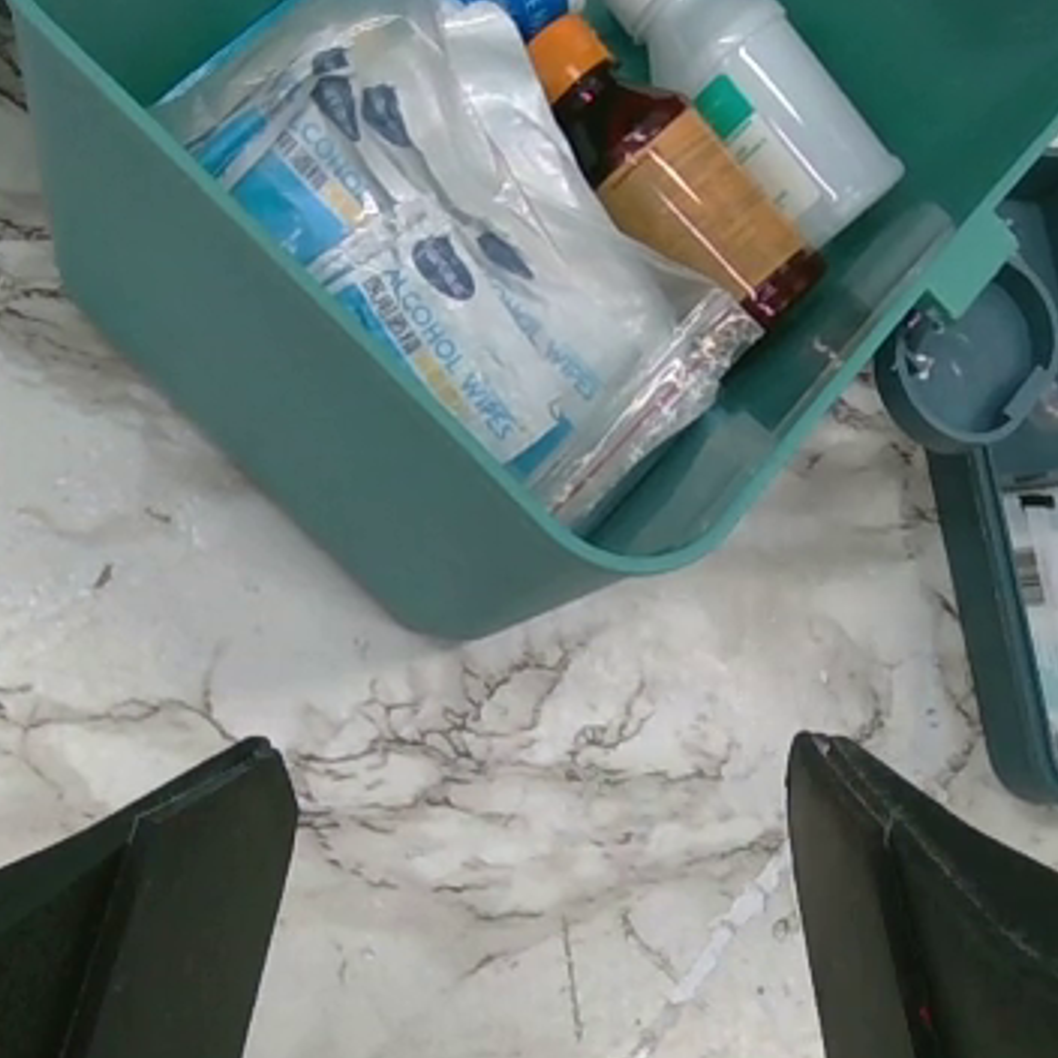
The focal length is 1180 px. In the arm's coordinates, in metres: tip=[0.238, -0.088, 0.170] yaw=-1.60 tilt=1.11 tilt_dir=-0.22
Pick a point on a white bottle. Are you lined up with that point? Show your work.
White bottle: at (725, 49)
Where the gripper would land if lowered straight down: (333, 809)
Error right in the image ~ 0.092 m
Error up in the image ~ 0.206 m
Image right, in the arm's axes = (cos(yaw), sin(yaw)) = (cos(-1.60), sin(-1.60)) = (-0.029, -1.000)
Image up, in the arm's axes = (-sin(yaw), cos(yaw)) = (1.000, -0.029)
Move = error right * image right + error up * image up = 0.092 * (-0.029, -1.000) + 0.206 * (1.000, -0.029) = (0.203, -0.098) m
Target = tip + move = (0.238, -0.088) + (0.203, -0.098) = (0.441, -0.186) m
Length of the move = sqrt(0.203**2 + (-0.098)**2) = 0.225 m
Lined up (within 0.02 m)? 0.225 >= 0.02, so no
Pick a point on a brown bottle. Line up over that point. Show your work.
Brown bottle: at (665, 178)
Where the gripper would land if lowered straight down: (333, 809)
Error right in the image ~ 0.073 m
Error up in the image ~ 0.162 m
Image right, in the arm's axes = (cos(yaw), sin(yaw)) = (cos(-1.60), sin(-1.60)) = (-0.029, -1.000)
Image up, in the arm's axes = (-sin(yaw), cos(yaw)) = (1.000, -0.029)
Move = error right * image right + error up * image up = 0.073 * (-0.029, -1.000) + 0.162 * (1.000, -0.029) = (0.160, -0.078) m
Target = tip + move = (0.238, -0.088) + (0.160, -0.078) = (0.398, -0.166) m
Length of the move = sqrt(0.160**2 + (-0.078)**2) = 0.178 m
Lined up before the move (within 0.02 m)? 0.178 >= 0.02, so no
